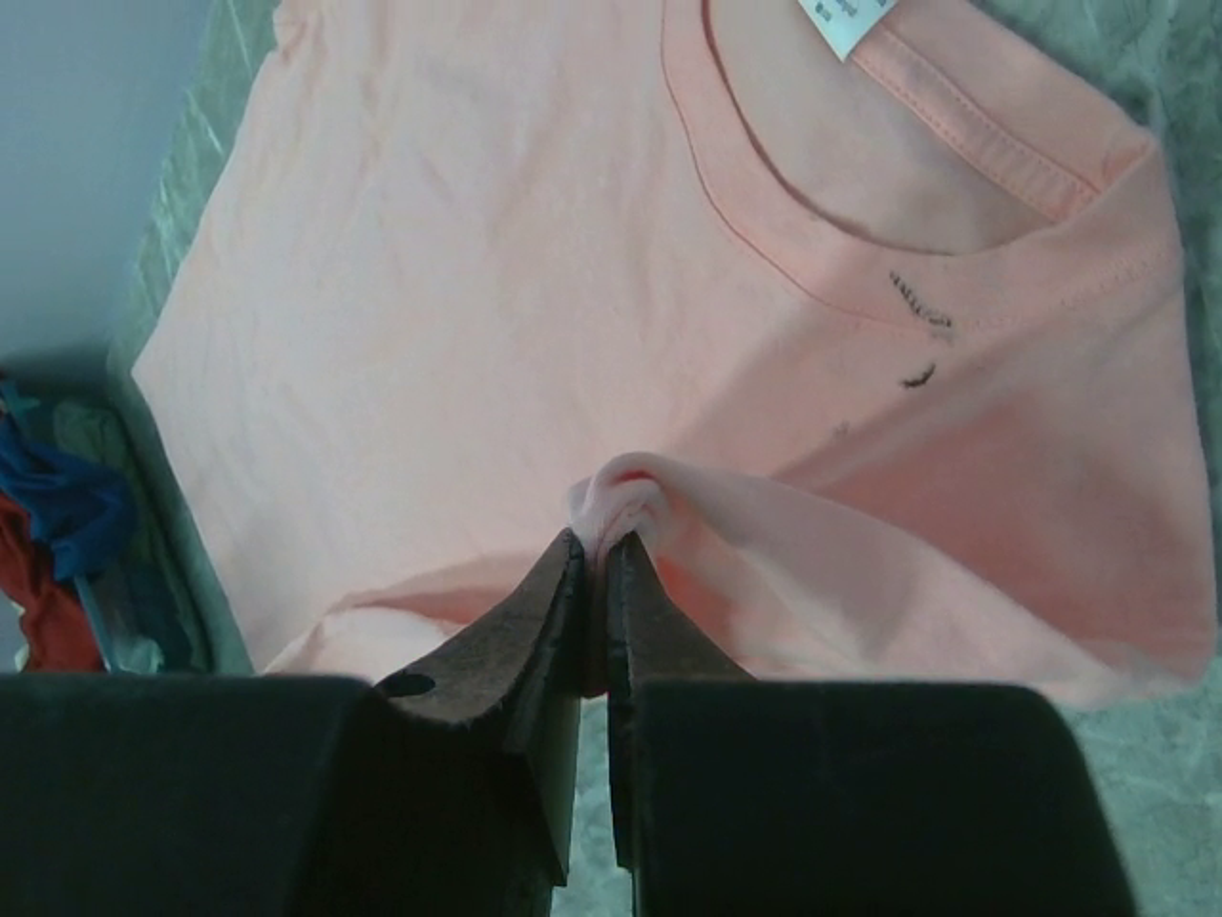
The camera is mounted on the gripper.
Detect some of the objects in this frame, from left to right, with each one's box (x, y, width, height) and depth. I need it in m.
- blue cloth: [0, 415, 137, 166]; 0.614 m
- red cloth: [0, 493, 103, 179]; 0.638 m

